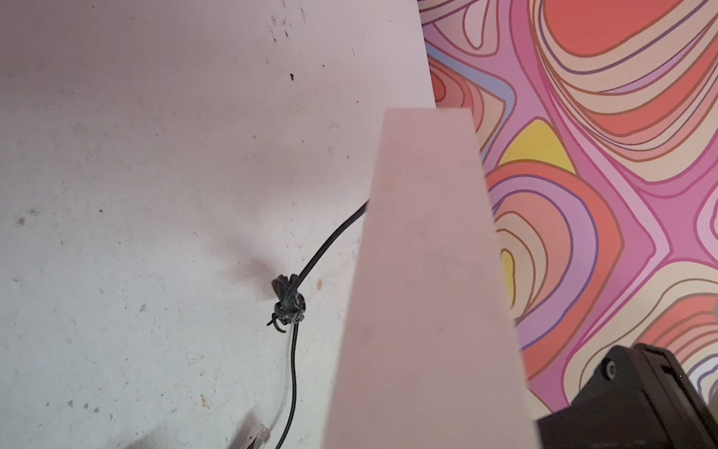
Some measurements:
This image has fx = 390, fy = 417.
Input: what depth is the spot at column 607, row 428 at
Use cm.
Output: Approx. 11.7 centimetres
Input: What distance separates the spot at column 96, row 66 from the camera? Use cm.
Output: Approx. 21.9 centimetres
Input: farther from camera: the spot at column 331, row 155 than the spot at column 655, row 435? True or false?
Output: True
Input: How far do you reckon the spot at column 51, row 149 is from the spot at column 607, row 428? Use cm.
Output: Approx. 24.9 centimetres
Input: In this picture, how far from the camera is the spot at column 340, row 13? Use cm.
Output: Approx. 39.8 centimetres
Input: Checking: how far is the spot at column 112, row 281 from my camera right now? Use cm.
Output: Approx. 22.0 centimetres
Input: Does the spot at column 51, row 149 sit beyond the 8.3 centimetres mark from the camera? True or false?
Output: True
